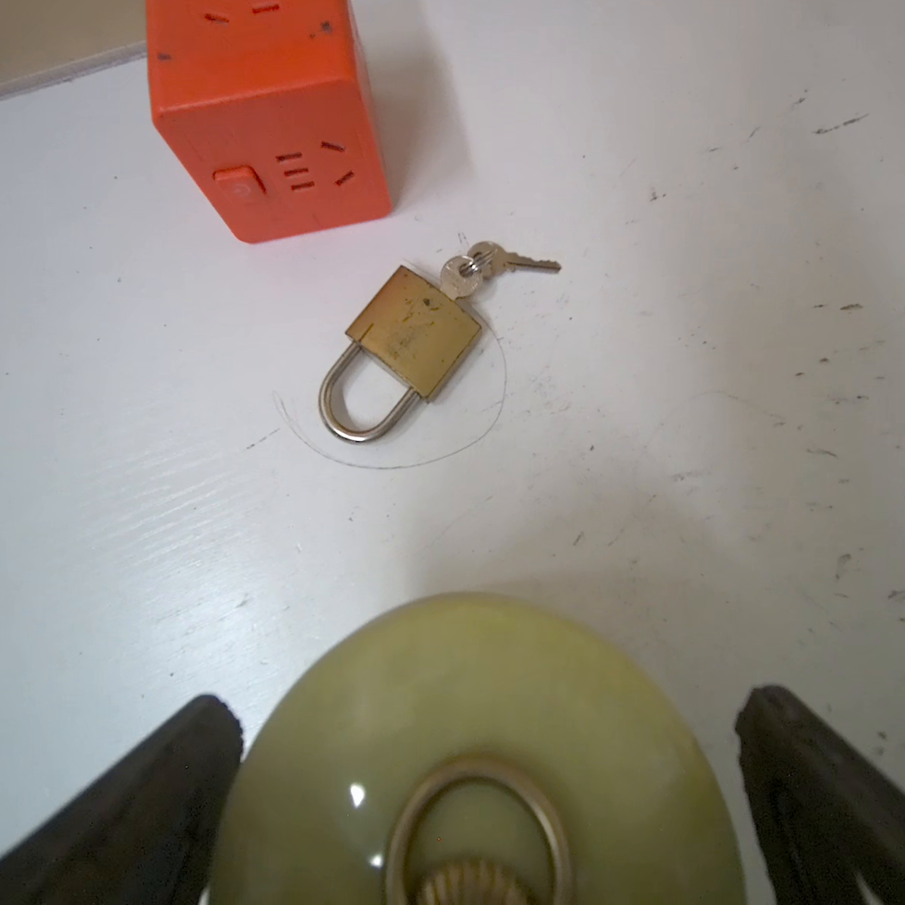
Vertical misalignment, gripper frame, to the brass padlock at (x=417, y=332): how much and which way? Round it.
4 centimeters up
How far do the fingertips need to slide left or right to match up with the brass padlock at (x=417, y=332)? Round it.
2 centimeters to the left
Along the tool's pointing axis, how far past the tip is the brass padlock at (x=417, y=332)? Round it.
11 centimeters
